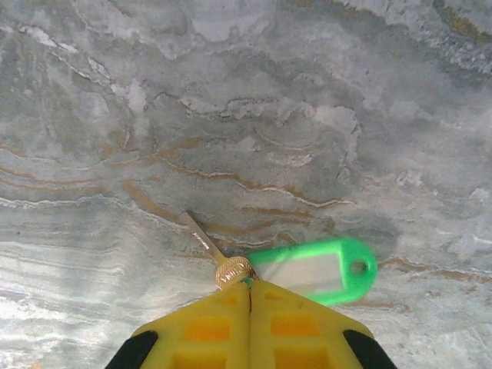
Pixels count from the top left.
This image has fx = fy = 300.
Project the fingertip-to-green key at (323,269) vector onto the approach axis: how long is it? Report lengths in millimetres.
9 mm
What is the lateral distance, with direction, from the gripper tips to the green key at (323,269)? Report lengths in millimetres.
right 24 mm
In the tool frame, where vertically is the green key at (323,269) compared with the gripper's line of pointing? Report lengths in millimetres.
up 4 mm
